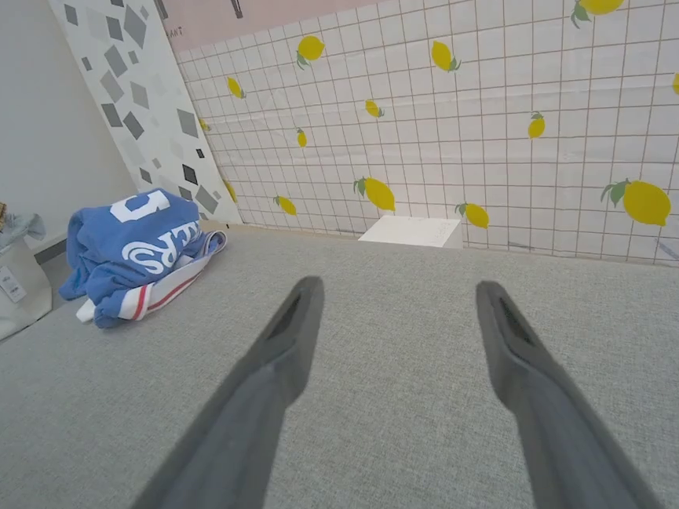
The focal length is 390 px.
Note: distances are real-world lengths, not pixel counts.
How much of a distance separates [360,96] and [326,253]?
0.56 meters

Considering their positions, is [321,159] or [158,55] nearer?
[321,159]

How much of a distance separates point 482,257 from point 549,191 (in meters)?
0.49

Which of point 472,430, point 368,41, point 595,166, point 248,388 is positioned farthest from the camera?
point 368,41

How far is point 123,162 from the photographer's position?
1610mm

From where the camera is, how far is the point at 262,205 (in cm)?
125.5

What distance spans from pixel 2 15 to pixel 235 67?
2.818ft

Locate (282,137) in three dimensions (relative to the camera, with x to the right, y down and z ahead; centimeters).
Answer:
(-14.7, -31.1, 105.6)

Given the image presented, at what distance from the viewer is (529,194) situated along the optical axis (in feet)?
2.50

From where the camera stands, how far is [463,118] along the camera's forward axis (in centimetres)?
76.3

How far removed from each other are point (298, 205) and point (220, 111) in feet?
1.09

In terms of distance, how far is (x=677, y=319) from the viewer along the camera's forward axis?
0.23 metres

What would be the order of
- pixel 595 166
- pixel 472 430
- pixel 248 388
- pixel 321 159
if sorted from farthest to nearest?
pixel 321 159 → pixel 595 166 → pixel 472 430 → pixel 248 388

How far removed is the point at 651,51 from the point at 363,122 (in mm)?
555

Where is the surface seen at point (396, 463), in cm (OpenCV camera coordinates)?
(3.0, 10.9, 19.9)

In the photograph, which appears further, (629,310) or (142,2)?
(142,2)

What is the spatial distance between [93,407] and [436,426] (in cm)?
25.3

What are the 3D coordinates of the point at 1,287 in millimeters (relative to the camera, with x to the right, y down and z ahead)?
(-995, 98, 1242)

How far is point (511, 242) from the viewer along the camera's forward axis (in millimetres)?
840

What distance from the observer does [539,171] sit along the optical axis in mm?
729

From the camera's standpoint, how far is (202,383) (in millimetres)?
293

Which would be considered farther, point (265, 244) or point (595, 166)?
point (595, 166)

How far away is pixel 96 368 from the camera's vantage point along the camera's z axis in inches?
13.77
